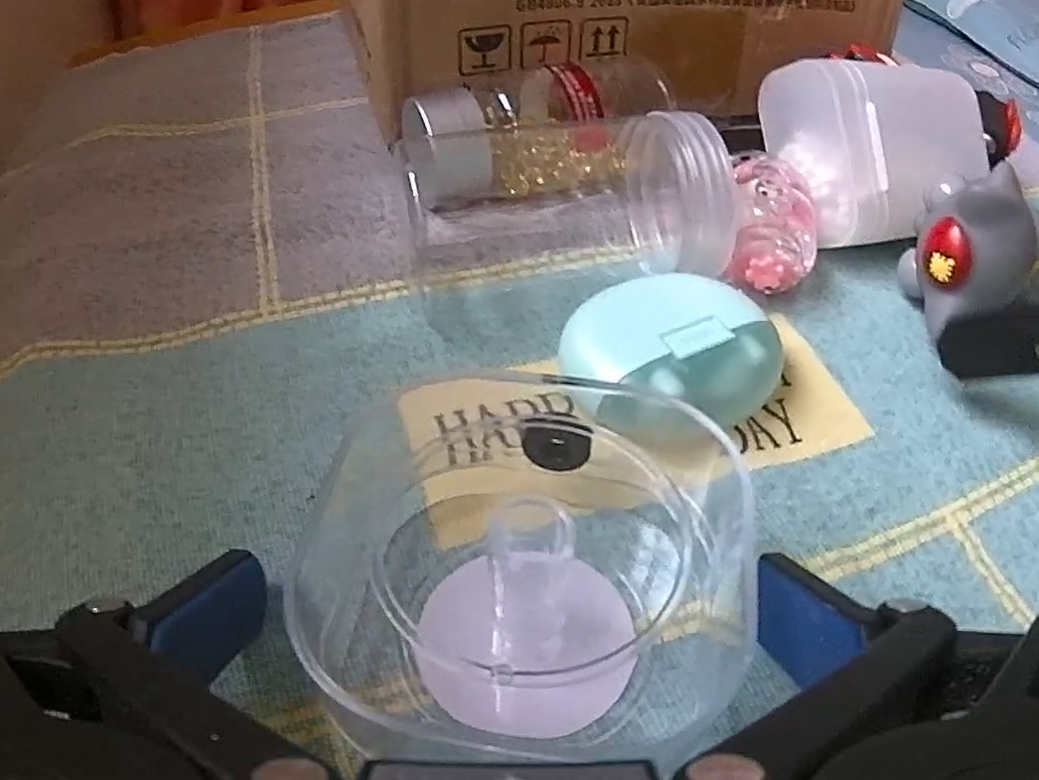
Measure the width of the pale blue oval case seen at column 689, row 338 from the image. About 55 millimetres.
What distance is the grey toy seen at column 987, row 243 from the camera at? About 182 millimetres.
